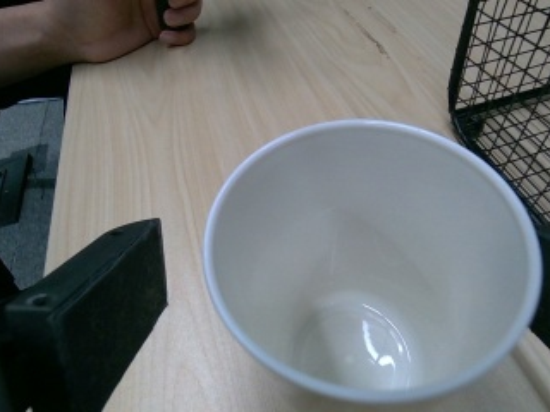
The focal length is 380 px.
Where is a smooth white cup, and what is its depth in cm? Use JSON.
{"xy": [372, 258], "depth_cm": 14.2}
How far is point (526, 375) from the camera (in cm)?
15.6
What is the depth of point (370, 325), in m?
0.151
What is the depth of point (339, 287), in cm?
15.2
